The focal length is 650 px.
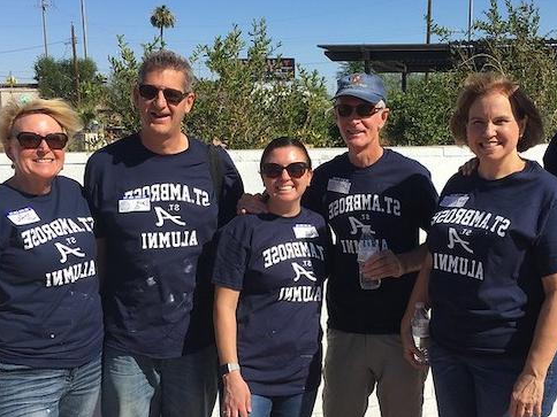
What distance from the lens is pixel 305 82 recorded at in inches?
249

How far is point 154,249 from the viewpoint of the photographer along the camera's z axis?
2639mm

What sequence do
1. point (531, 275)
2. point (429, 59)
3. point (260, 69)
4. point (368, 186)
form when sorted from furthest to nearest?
1. point (429, 59)
2. point (260, 69)
3. point (368, 186)
4. point (531, 275)

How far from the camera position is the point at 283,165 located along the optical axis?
8.48 ft

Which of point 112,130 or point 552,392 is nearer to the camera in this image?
point 552,392

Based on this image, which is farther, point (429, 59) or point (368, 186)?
point (429, 59)

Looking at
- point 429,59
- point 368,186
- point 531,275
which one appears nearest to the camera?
point 531,275

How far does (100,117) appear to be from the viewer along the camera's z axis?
246 inches

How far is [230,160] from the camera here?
304 centimetres

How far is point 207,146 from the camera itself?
2898mm

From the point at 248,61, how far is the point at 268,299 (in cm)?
401

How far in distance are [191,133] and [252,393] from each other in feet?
12.4

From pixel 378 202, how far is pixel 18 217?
1420mm

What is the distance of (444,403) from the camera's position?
2545 mm

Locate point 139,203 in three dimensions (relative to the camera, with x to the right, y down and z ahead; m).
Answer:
(-0.55, -0.02, 2.64)

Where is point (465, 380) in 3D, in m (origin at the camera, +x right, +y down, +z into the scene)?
(0.73, 0.68, 2.48)

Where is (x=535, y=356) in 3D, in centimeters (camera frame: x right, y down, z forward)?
(92, 53, 224)

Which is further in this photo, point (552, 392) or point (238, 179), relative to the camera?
point (238, 179)

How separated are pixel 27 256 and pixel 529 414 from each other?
1917 mm

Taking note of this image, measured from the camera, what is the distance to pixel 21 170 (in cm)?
248

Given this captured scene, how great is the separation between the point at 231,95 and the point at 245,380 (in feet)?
12.4

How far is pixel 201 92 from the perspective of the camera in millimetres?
5954

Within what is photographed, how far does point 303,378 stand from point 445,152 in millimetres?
1619
